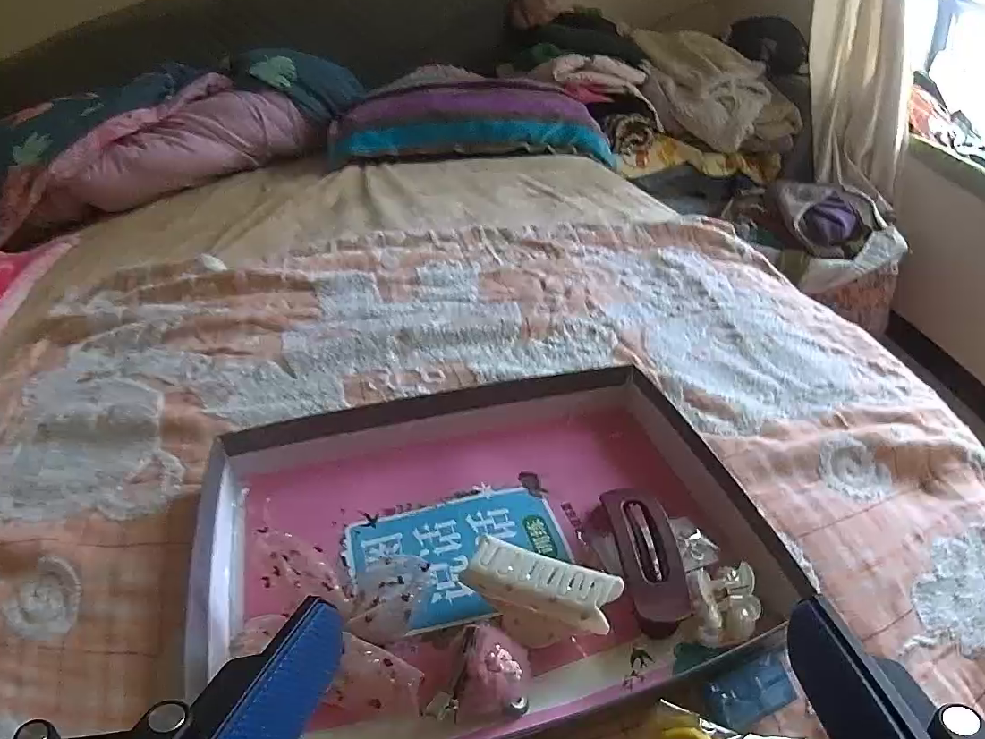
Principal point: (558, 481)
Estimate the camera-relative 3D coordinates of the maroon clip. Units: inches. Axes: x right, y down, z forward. (1.7, 1.9, 11.3)
